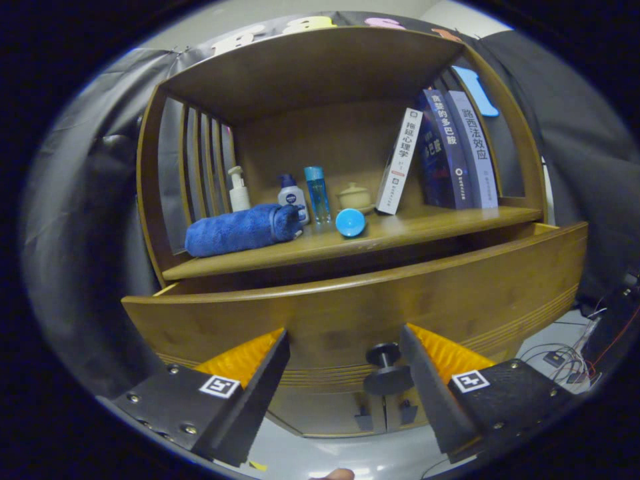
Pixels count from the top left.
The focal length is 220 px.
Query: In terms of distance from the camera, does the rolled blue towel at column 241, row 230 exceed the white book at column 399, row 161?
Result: no
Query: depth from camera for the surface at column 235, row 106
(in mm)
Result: 412
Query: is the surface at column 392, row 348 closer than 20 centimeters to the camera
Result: yes
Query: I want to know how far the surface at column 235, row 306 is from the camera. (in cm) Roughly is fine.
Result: 15
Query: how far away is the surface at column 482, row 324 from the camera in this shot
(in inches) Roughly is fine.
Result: 5
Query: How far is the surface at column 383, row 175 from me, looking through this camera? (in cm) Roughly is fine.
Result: 49
